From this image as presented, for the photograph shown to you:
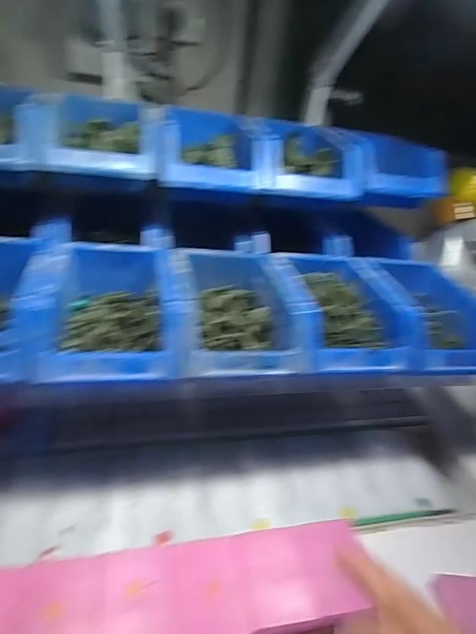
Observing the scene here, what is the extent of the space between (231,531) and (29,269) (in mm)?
319

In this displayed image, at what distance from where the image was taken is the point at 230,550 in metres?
0.354

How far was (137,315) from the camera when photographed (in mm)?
429

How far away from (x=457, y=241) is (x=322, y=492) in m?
0.472

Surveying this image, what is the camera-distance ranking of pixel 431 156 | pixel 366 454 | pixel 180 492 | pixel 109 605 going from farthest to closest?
pixel 431 156 > pixel 366 454 > pixel 180 492 > pixel 109 605

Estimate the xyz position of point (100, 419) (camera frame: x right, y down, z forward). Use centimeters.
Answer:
(-16.4, 12.2, 48.0)

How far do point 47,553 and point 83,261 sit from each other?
0.286 meters

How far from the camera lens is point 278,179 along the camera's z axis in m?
0.500

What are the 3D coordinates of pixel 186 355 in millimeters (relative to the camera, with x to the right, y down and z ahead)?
(-46, 34, 365)

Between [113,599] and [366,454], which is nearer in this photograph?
[113,599]

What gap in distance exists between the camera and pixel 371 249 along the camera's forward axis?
67.8 centimetres

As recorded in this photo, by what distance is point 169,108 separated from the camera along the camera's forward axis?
0.557 m

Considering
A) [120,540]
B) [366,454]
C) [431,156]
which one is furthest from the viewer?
[431,156]

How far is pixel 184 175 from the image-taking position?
0.469 m

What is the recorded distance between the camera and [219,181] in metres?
0.484

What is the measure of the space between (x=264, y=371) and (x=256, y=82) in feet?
2.368

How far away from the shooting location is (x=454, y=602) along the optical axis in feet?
1.171

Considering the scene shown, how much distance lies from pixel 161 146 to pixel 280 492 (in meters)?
0.404

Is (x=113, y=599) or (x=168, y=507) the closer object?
(x=113, y=599)

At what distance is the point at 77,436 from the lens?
0.457m

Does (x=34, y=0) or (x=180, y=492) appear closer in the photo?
(x=180, y=492)

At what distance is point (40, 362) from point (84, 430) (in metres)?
0.161

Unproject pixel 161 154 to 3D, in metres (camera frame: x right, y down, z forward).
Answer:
(-0.086, -0.185, 0.458)
